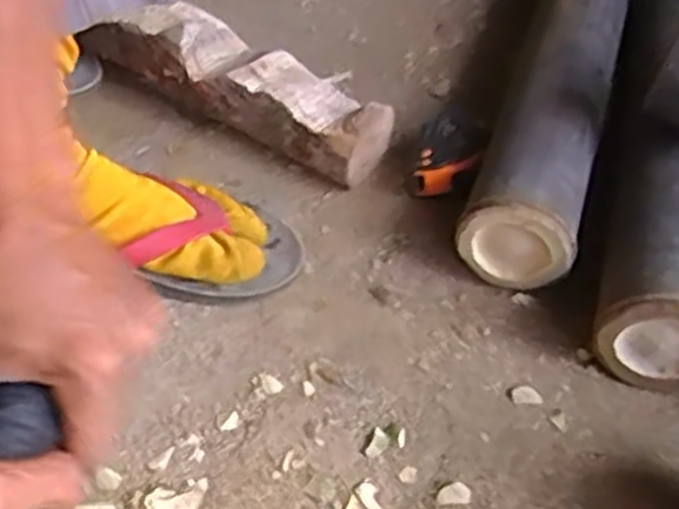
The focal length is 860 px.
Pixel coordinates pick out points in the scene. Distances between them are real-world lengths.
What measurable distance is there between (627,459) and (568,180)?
0.609 ft

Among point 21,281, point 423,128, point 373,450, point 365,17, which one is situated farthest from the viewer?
point 365,17

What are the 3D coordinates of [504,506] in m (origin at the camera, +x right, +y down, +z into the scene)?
(0.093, 0.142, 0.480)

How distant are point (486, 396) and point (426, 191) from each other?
0.18 meters

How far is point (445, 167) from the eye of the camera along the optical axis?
63.5 cm

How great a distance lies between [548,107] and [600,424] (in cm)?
23.3

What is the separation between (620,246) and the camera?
0.56 m

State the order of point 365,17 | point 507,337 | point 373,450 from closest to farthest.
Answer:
point 373,450 → point 507,337 → point 365,17

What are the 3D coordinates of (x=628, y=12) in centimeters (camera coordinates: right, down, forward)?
(26.5, -22.2, 77.5)

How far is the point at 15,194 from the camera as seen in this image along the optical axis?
33.8 centimetres

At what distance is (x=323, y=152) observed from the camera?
2.089 feet

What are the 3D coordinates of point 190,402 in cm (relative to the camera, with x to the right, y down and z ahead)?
(-9.1, 9.0, 52.6)

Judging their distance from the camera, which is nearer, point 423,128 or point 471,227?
point 471,227

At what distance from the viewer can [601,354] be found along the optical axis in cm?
52.8

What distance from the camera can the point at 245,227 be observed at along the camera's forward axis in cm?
58.7

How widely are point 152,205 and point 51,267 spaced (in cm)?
24.4

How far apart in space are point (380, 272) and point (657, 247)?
18.8 centimetres

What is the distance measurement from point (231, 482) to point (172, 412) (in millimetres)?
63

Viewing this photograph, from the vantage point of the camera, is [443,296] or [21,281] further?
[443,296]

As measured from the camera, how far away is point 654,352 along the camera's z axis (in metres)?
0.51

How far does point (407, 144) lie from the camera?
26.83 inches

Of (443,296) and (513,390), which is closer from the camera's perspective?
(513,390)

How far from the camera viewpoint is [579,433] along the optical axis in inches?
20.16
